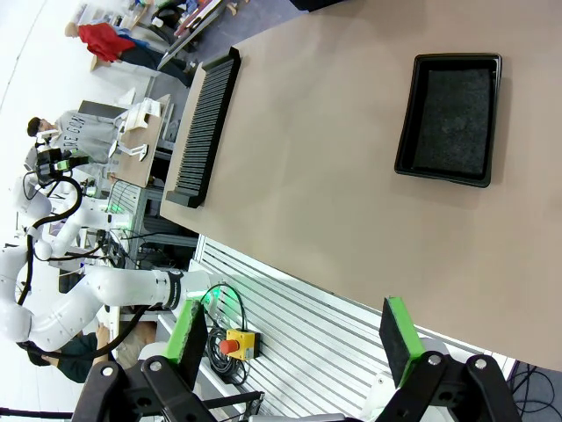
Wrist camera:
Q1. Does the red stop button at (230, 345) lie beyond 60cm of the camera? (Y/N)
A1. Y

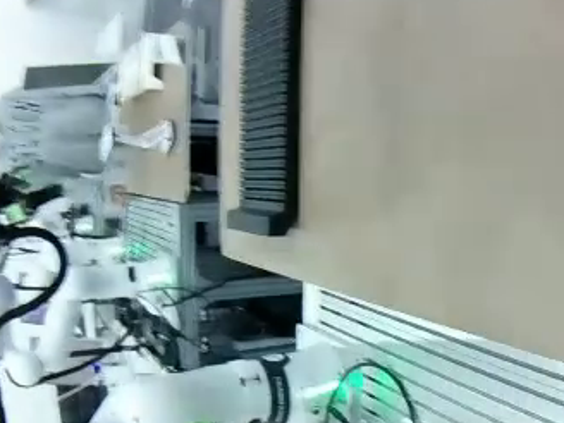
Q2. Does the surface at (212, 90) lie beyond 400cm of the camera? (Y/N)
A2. N

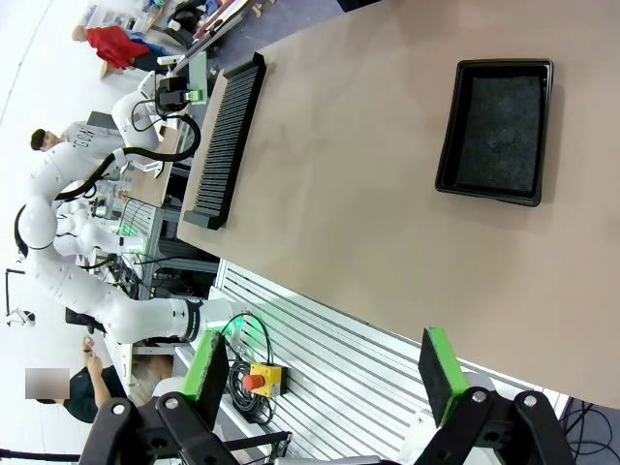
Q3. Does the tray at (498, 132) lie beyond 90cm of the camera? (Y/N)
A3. N

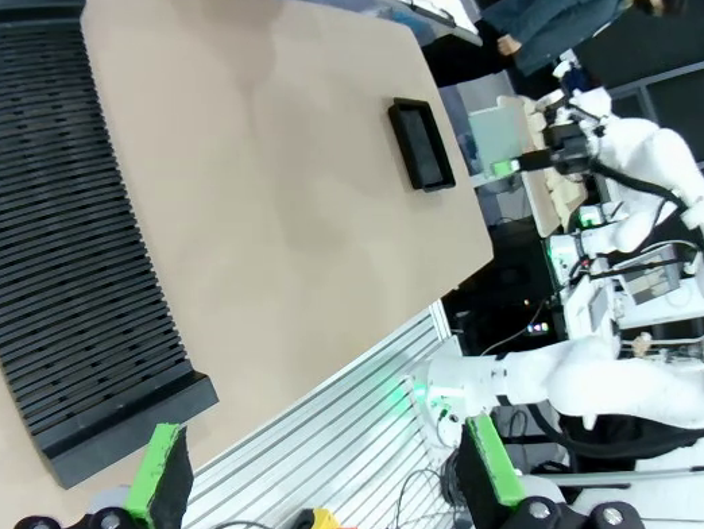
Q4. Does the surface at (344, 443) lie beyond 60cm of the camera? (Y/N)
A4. Y

